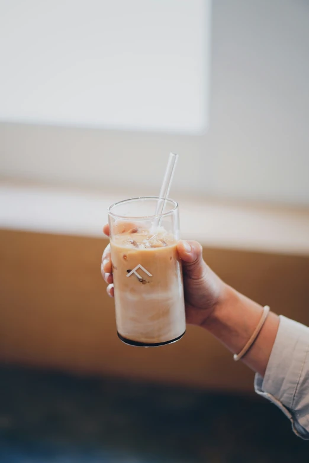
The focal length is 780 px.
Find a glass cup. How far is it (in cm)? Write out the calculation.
Location: (146, 271)
Edges: (140, 198), (152, 346)
Apparent size = sqrt((152 - 140)**2 + (346 - 198)**2) = 148 px
Physical size ~ 13.8 cm
Depth = focal length * physical size / apparent size = 780 * 13.8 / 148 = 72.7 cm
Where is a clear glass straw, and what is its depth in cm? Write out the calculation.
Location: (165, 188)
Edges: (154, 230), (174, 153)
Apparent size = sqrt((174 - 154)**2 + (230 - 153)**2) = 80 px
Physical size ~ 7.6 cm
Depth = focal length * physical size / apparent size = 780 * 7.6 / 80 = 74.1 cm
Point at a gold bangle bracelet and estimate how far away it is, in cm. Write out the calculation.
Location: (254, 334)
Edges: (236, 361), (269, 307)
Apparent size = sqrt((269 - 236)**2 + (361 - 307)**2) = 63 px
Physical size ~ 6.6 cm
Depth = focal length * physical size / apparent size = 780 * 6.6 / 63 = 81.7 cm
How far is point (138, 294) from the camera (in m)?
0.717
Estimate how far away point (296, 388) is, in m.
0.777
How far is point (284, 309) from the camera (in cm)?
106.9
